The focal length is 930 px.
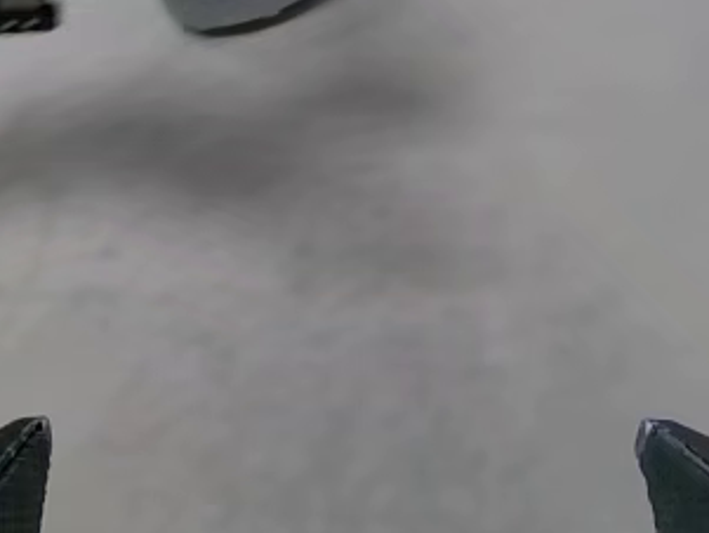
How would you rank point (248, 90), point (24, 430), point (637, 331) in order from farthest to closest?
point (248, 90), point (637, 331), point (24, 430)

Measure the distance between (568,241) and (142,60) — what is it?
21.6cm

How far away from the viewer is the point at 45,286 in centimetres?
30.3

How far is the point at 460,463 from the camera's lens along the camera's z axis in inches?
8.54

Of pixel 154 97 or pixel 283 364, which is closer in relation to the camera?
pixel 283 364

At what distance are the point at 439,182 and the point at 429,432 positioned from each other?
87 millimetres

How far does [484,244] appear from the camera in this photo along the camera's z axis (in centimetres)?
26.0

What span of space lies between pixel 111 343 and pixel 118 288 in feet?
0.075

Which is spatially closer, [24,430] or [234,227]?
[24,430]

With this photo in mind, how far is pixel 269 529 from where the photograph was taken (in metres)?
0.218

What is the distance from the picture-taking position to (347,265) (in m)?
0.270

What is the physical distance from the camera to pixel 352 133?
0.312 meters

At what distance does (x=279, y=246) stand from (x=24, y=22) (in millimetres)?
98

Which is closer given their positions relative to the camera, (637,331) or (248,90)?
(637,331)

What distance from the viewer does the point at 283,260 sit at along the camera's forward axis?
27.8 centimetres

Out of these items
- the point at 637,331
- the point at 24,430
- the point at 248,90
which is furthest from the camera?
the point at 248,90

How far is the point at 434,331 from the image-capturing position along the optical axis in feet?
0.801

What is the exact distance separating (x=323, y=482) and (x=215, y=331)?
6.3 cm

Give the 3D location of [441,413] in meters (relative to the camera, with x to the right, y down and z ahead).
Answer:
(0.021, 0.036, 0.227)

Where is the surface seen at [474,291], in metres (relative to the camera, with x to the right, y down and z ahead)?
(0.031, 0.007, 0.249)

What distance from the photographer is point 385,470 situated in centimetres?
22.1

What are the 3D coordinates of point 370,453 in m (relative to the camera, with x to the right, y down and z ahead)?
(0.004, 0.045, 0.225)
